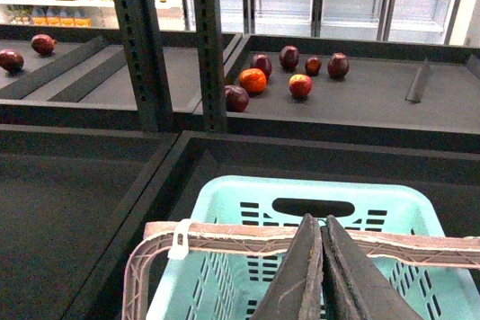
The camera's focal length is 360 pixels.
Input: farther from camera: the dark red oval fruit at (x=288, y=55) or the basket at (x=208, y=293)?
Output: The dark red oval fruit is more distant.
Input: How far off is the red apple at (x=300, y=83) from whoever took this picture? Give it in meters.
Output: 1.172 m or so.
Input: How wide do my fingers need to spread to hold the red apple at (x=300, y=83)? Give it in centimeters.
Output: I'd put it at 7.4 cm.
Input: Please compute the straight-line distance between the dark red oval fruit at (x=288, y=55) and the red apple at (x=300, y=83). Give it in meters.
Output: Just about 0.290 m.
